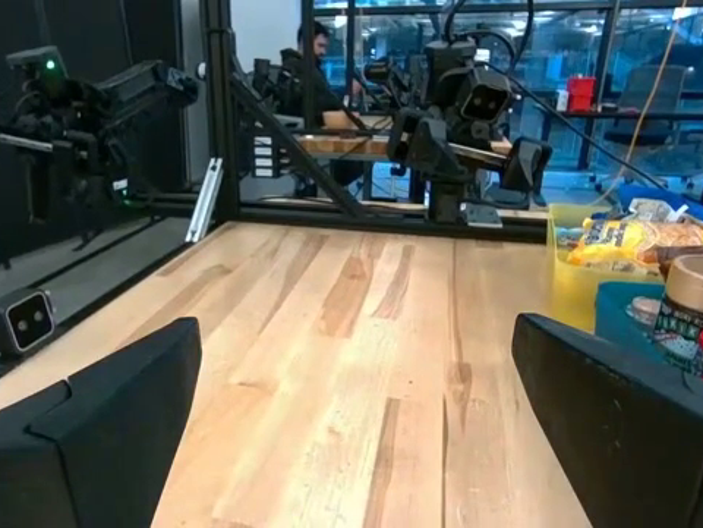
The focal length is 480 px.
What depth does the camera see pixel column 350, row 495 at?
around 0.29 m
Which is at less depth: pixel column 169, row 132 or pixel column 607, row 109?
pixel column 169, row 132
Tell me the distance from the viewpoint to pixel column 583, row 46.
around 3.90 m
How far is pixel column 333, row 106 from me, looking through this camera?
around 2.01 m
